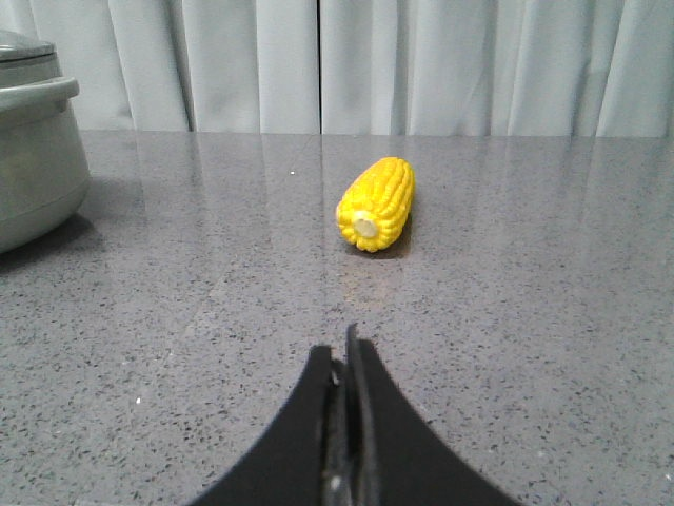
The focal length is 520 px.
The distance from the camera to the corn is 14.6 inches.
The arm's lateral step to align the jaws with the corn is 1.0 inches right.
